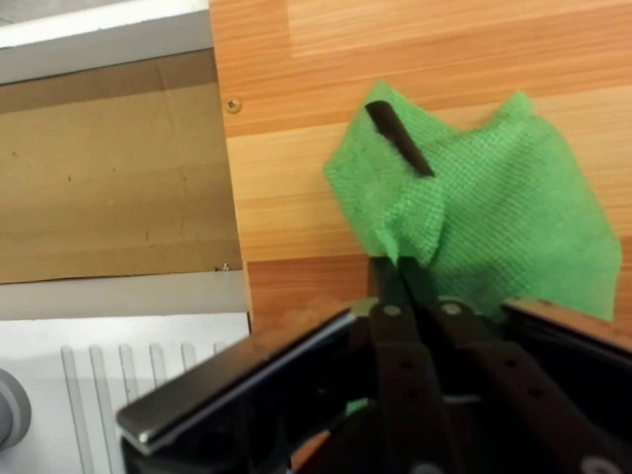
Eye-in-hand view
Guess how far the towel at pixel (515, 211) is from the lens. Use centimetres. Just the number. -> 17.0
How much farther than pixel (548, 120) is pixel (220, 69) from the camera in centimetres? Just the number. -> 3.0
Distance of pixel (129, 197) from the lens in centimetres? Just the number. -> 35.9
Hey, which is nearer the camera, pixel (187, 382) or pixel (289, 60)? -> pixel (187, 382)
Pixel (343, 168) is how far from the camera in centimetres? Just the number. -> 20.6
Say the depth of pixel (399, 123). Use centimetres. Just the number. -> 19.3
